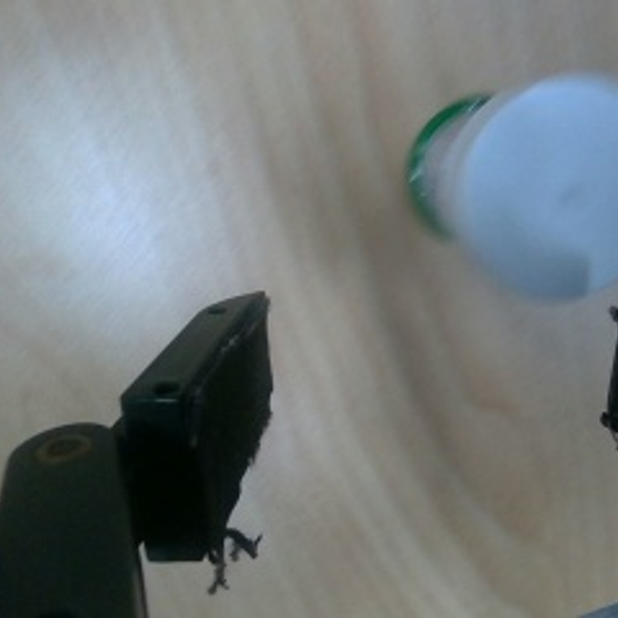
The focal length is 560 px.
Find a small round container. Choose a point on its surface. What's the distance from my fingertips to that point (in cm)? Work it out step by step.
Where the fingertips would meet: at (429, 341), depth ≈ 11.2 cm
Small round container: at (539, 160), depth ≈ 9.9 cm
Forward = object depth - fingertip depth = 9.9 - 11.2 = -1.3 cm
Right of the fingertips ≈ 1.8 cm
Down from the fingertips ≈ -3.3 cm
Straight-line distance = sqrt(forward^2 + right^2 + down^2) = sqrt((-1.3)^2 + 1.8^2 + (-3.3)^2) = 4.0 cm
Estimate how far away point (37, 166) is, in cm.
13.6
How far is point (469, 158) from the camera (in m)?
0.098
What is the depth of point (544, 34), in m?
0.144
